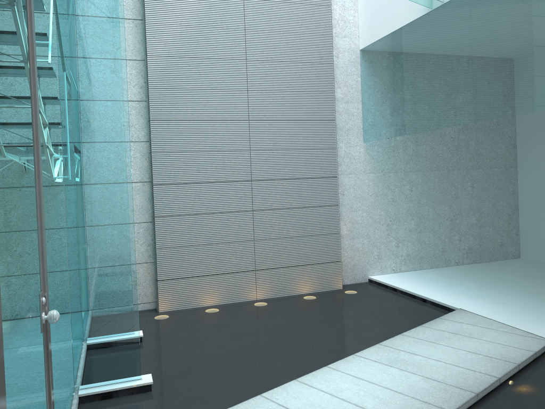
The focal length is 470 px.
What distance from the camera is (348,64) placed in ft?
17.9

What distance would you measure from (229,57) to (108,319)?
2955 mm

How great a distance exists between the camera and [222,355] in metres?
3.38

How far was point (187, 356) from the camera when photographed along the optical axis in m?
3.40

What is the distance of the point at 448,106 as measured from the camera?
13.5 ft

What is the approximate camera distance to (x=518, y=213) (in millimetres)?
6264

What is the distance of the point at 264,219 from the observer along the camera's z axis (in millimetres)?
4919

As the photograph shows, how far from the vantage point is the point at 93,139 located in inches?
109

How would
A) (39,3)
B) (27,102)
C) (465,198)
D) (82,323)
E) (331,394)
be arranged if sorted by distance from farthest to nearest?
(465,198) > (82,323) > (331,394) > (39,3) > (27,102)

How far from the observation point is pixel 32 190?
1654 mm

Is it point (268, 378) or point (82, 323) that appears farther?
point (268, 378)

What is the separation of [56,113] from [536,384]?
3.09 meters

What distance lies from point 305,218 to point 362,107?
4.92ft

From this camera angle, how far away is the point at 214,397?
2723 millimetres

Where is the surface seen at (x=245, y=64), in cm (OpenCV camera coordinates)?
(-28, -127, 485)

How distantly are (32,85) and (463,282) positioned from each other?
4623 millimetres

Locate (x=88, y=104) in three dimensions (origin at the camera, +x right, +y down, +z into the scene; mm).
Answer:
(-1081, -490, 2773)

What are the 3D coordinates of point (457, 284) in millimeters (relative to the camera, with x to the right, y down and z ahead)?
(1943, 1013, 4955)

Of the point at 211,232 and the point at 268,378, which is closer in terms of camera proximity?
the point at 268,378

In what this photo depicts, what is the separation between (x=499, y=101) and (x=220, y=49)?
2.65 meters

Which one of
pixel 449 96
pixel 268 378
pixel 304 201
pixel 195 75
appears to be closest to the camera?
pixel 268 378

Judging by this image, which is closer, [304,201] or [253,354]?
[253,354]

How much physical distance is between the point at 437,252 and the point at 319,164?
6.54ft
